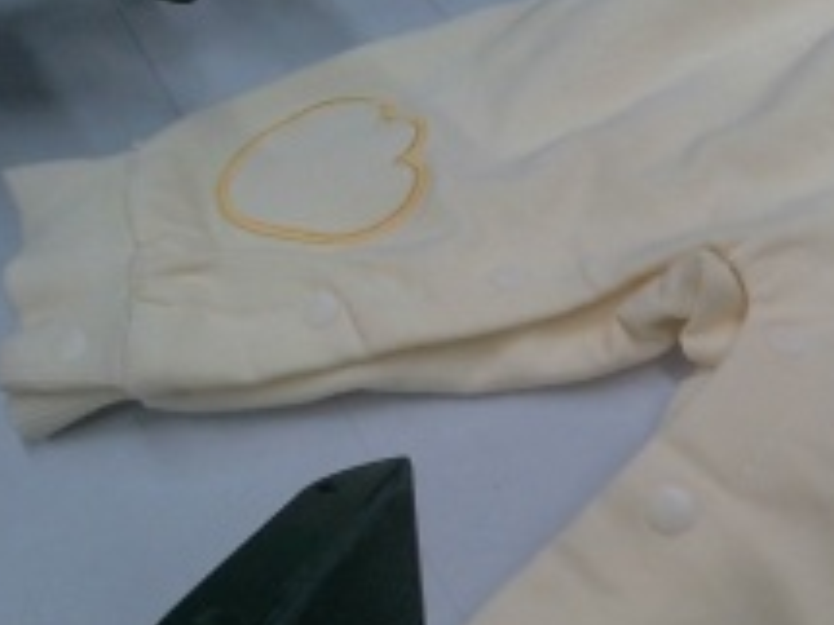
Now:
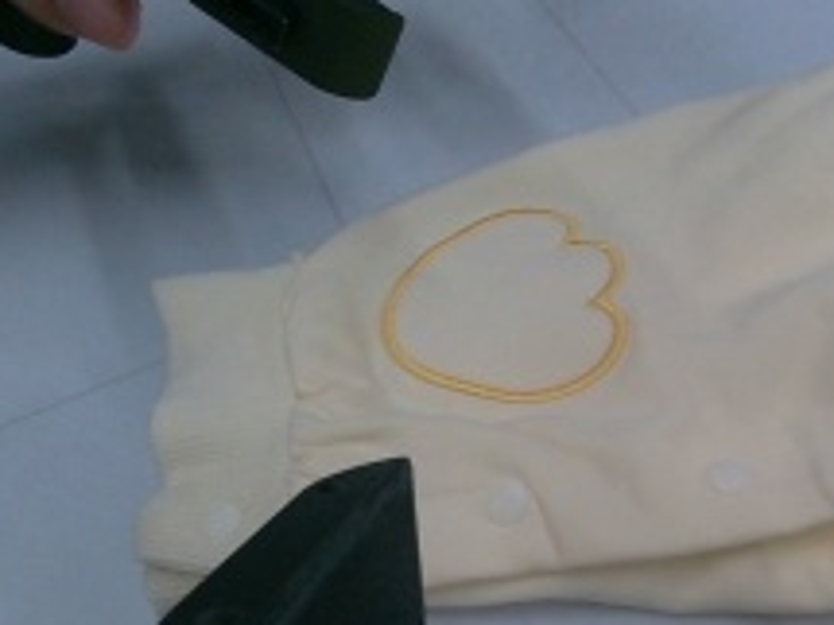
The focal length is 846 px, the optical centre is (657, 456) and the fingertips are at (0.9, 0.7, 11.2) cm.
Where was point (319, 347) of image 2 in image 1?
[155, 207]
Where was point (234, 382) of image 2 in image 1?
[80, 240]
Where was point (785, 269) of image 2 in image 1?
[567, 125]
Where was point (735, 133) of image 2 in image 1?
[527, 26]
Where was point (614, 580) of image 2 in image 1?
[416, 366]
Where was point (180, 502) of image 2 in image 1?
[34, 336]
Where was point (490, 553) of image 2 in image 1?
[308, 349]
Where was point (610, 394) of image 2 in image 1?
[411, 226]
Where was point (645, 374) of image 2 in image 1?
[441, 209]
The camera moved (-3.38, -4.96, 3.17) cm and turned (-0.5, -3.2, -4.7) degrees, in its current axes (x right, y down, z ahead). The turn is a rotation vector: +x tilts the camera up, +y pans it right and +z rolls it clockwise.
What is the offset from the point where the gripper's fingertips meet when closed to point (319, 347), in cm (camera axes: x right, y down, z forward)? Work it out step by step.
Same point in image 1: (155, 207)
Lens distortion: small
With the camera's turn undone = (155, 207) rotated by (0.5, 3.2, 4.7) degrees = (237, 169)
Shift in y = 169 - 347 = -178 px
Pixels from centre = 169 - 456 = -287 px
Depth = (focal length * move down - pixels from centre * move ahead) / shift = (846 * (-4.96) - (-287) * 3.17) / (-178) = (-4196.16 - (-909.79)) / (-178) = -3286.37 / (-178) = 18.5 cm
Right of the camera = (x - centre x) * depth / focal length = (319 - 657) * 18.5 / 846 = -7.4 cm
Down from the camera = (y - centre y) * depth / focal length = (347 - 456) * 18.5 / 846 = -2.4 cm
Offset = (right, down, depth) - fingertips = (-7.4, -2.4, 18.5) - (0.9, 0.7, 11.2) = (-8.3, -3.1, 7.3) cm
Is that point where the fingertips would close? no
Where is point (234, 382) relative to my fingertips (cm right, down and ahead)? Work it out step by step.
Same point in image 1: (80, 240)
Lens distortion: small
With the camera's turn undone = (80, 240) rotated by (0.5, 3.2, 4.7) degrees = (164, 197)
Shift in y = 197 - 382 = -185 px
Pixels from centre = 197 - 456 = -259 px
Depth = (focal length * move down - pixels from centre * move ahead) / shift = (846 * (-4.96) - (-259) * 3.17) / (-185) = (-4196.16 - (-821.03)) / (-185) = -3375.13 / (-185) = 18.2 cm
Right of the camera = (x - centre x) * depth / focal length = (234 - 657) * 18.2 / 846 = -9.1 cm
Down from the camera = (y - centre y) * depth / focal length = (382 - 456) * 18.2 / 846 = -1.6 cm
Offset = (right, down, depth) - fingertips = (-9.1, -1.6, 18.2) - (0.9, 0.7, 11.2) = (-10.0, -2.3, 7.0) cm
Is that point where the fingertips would close? no
